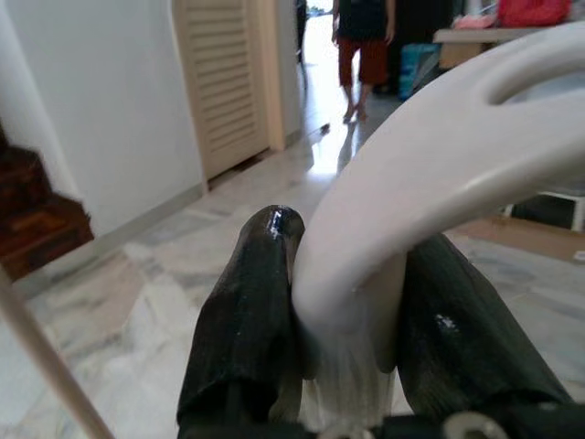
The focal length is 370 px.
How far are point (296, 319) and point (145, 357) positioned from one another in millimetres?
1065

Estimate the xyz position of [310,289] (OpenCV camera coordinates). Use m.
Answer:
(0.003, 0.012, 0.061)

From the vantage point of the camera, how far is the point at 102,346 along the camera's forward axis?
40.38 inches

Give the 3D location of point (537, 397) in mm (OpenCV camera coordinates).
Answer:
(48, 36, 72)

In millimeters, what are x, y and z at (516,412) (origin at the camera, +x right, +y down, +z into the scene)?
(44, 38, 71)

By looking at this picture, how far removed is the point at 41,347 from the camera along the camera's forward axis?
30.0 centimetres

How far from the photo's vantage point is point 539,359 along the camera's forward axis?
0.268 ft

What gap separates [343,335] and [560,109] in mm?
53

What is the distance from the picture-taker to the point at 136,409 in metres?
0.88

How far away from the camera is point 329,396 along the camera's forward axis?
0.250 ft

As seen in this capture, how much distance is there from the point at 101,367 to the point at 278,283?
3.611 feet

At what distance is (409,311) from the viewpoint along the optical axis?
0.212 ft

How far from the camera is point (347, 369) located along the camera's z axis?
68 mm

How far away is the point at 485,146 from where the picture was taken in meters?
0.07

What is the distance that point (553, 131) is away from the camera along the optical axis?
0.197 feet
